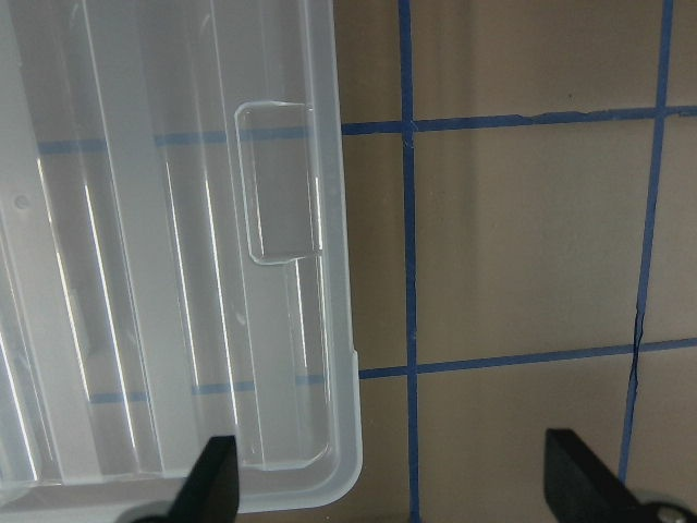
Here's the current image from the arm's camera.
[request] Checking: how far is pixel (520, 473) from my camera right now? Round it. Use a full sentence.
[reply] In this image, the depth of pixel (520, 473) is roughly 0.56 m.
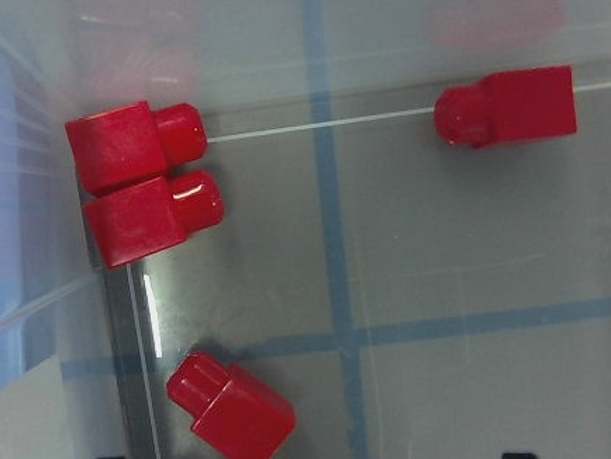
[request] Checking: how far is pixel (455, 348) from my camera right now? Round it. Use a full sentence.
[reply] In this image, the depth of pixel (455, 348) is roughly 0.33 m.
